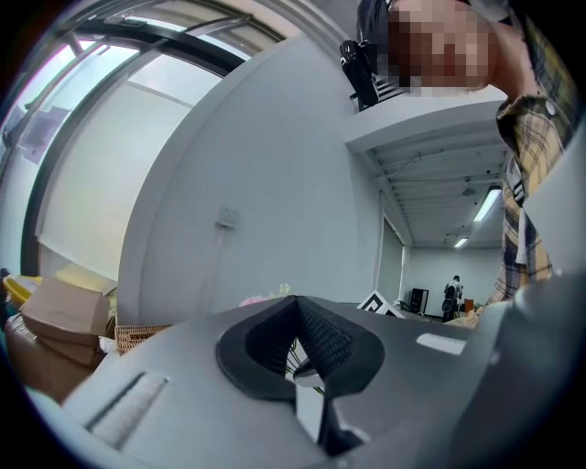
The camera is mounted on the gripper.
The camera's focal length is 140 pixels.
Which of these two is further from the camera: the point at (x=237, y=241), the point at (x=393, y=225)?
Options: the point at (x=237, y=241) | the point at (x=393, y=225)
the point at (x=393, y=225)
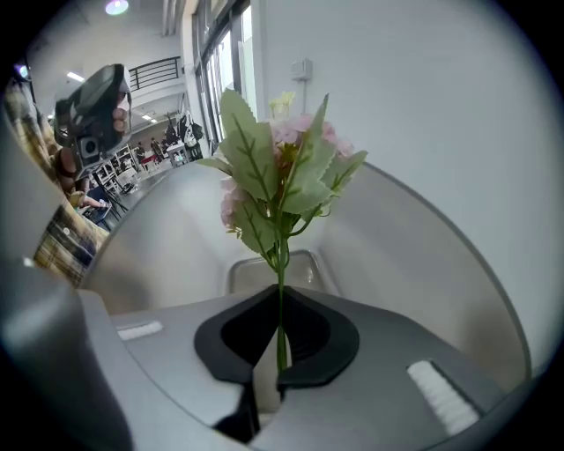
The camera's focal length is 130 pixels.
Which of these two is further from the camera: the point at (x=381, y=173), the point at (x=346, y=104)?
Options: the point at (x=381, y=173) | the point at (x=346, y=104)
the point at (x=346, y=104)
